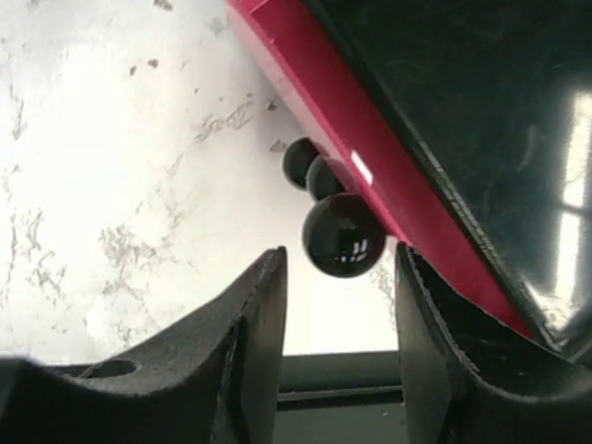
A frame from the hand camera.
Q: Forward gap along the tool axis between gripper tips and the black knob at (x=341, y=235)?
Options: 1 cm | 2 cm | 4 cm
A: 4 cm
